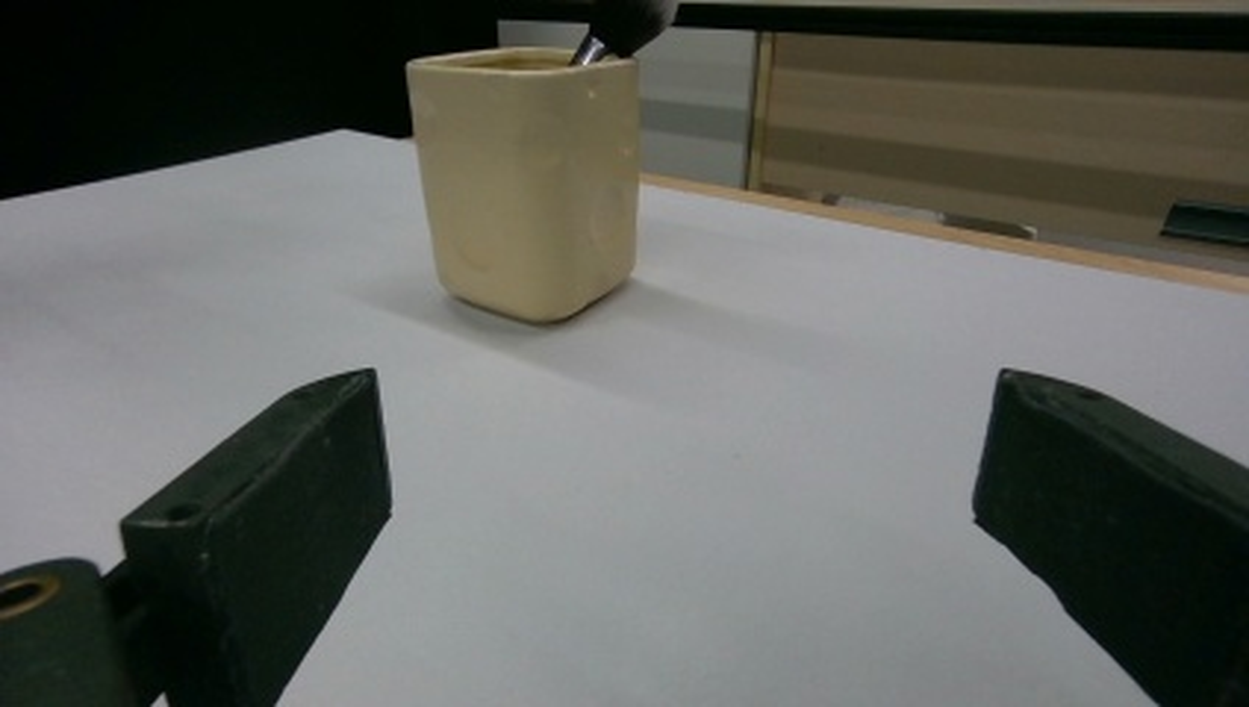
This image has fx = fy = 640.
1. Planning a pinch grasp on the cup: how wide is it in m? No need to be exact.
approximately 0.10 metres
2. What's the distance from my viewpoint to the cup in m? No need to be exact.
approximately 0.26 metres
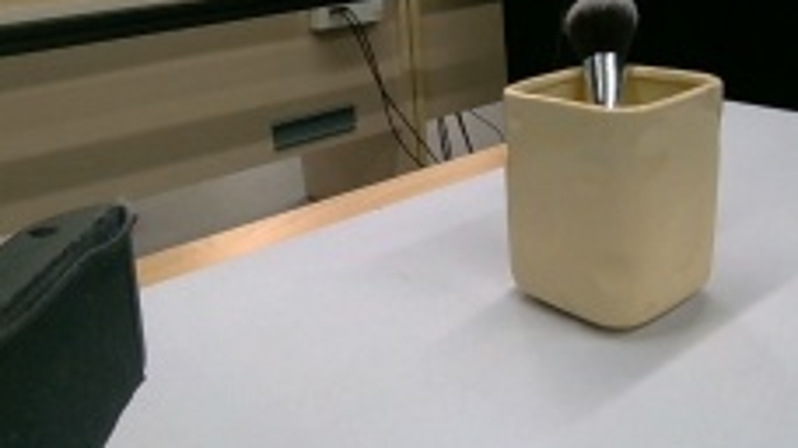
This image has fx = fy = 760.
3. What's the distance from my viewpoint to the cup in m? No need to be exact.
approximately 0.32 metres
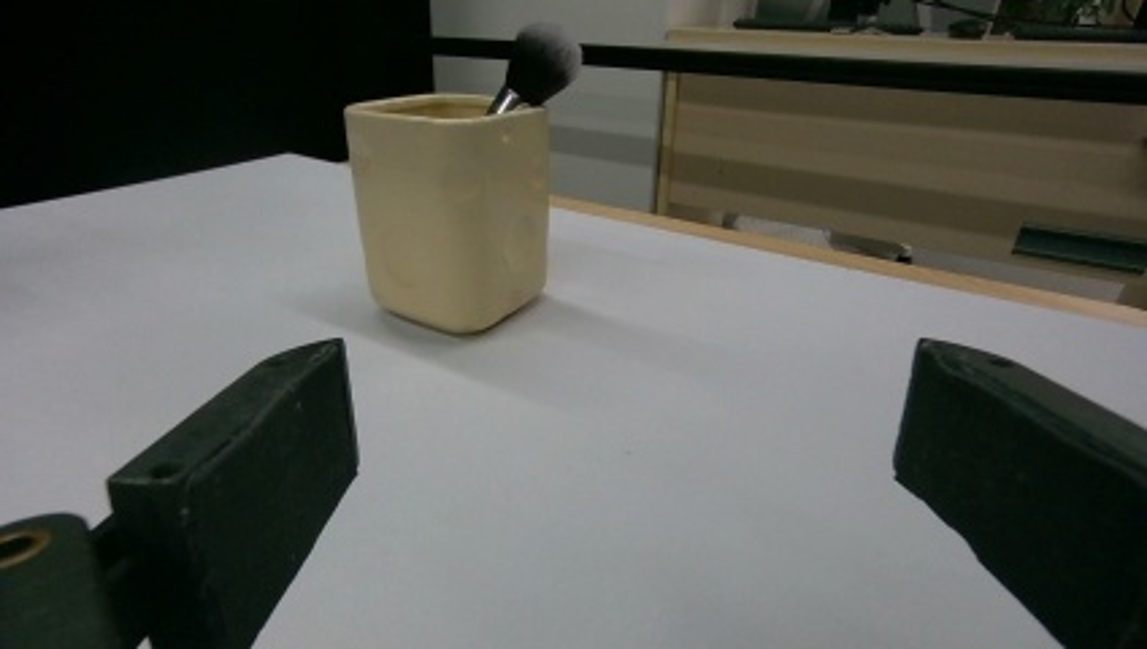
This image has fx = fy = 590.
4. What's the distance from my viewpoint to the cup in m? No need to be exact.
approximately 0.27 metres
